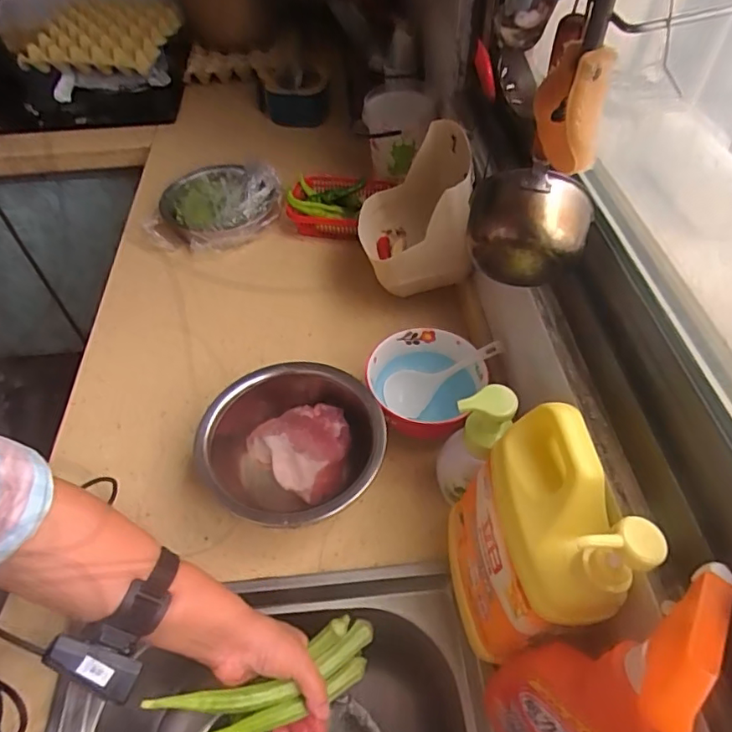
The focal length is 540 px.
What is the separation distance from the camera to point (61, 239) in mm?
1373

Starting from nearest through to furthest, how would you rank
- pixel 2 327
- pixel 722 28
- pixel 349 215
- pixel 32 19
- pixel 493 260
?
pixel 493 260 < pixel 722 28 < pixel 349 215 < pixel 32 19 < pixel 2 327

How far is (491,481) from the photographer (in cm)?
45.0

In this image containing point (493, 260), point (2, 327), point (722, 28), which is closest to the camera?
point (493, 260)

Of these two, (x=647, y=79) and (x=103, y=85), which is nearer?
(x=647, y=79)

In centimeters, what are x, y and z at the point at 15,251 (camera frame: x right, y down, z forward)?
(-92.9, -30.3, 142.7)

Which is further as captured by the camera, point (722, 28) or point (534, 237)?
point (722, 28)

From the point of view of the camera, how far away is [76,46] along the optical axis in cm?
129.2

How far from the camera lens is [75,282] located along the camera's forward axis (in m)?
1.463

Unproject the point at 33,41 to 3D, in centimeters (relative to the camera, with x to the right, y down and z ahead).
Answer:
(-79.3, -77.5, 128.5)

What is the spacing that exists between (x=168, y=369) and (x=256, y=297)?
20.4cm

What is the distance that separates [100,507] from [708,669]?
41.9cm

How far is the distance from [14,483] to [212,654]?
22.0 cm

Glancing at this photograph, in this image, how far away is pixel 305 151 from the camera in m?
1.386

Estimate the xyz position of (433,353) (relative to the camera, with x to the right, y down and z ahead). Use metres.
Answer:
(0.087, -0.016, 0.691)

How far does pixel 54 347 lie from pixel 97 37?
886mm

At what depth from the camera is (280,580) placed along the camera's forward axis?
552 millimetres

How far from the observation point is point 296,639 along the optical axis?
1.630 ft

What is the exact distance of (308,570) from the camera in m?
0.564

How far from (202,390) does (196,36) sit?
1345mm

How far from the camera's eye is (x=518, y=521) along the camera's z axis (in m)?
0.406

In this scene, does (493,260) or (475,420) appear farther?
(475,420)

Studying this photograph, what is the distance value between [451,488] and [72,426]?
0.484 metres
